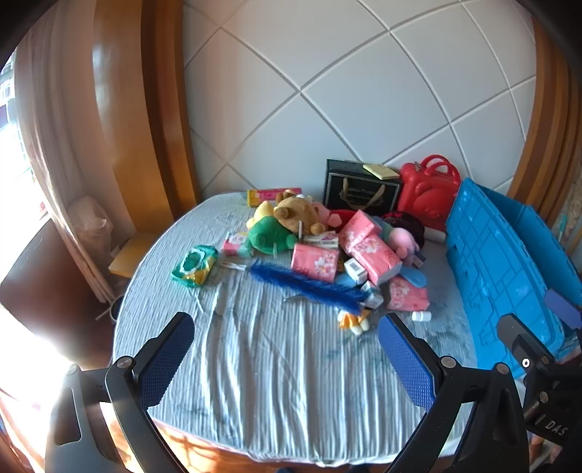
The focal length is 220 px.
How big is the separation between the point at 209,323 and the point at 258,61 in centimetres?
85.4

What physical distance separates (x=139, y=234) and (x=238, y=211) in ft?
2.145

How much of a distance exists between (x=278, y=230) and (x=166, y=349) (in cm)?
55.5

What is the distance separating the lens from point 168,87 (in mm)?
568

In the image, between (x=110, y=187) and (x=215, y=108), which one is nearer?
(x=215, y=108)

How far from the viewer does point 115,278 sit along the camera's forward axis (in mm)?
1332

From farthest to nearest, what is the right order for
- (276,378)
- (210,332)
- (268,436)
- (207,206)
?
(207,206) > (210,332) > (276,378) > (268,436)

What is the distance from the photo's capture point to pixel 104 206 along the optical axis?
107.5 cm

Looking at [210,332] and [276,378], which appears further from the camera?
[210,332]

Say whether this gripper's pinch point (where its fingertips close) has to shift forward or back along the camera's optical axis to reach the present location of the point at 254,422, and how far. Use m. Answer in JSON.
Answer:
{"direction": "forward", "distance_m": 0.216}

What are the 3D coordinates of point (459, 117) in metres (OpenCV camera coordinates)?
(0.677, -0.517, 0.571)

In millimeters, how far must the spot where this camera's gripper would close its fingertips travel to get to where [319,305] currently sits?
449

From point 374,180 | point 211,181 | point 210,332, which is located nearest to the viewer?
point 210,332

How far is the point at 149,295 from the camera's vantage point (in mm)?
552

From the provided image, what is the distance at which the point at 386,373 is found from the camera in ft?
1.376

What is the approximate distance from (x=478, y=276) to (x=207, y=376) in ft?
2.337

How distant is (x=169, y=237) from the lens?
28.93 inches

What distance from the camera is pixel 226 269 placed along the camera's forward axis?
63.7cm

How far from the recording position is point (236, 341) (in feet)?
1.577

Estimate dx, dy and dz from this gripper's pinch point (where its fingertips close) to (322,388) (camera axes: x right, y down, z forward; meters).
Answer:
(0.074, 0.260, 0.273)

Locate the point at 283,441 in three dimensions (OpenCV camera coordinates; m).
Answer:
(-0.008, 0.375, 0.318)

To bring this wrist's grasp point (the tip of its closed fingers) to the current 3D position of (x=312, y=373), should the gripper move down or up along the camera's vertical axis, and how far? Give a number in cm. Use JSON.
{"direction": "down", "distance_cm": 23.4}

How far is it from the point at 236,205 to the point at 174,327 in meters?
0.828

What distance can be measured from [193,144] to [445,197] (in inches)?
40.68

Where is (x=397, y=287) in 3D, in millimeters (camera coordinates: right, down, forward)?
(290, 102, 535)

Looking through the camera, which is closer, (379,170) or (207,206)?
(379,170)

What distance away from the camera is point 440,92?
532 mm
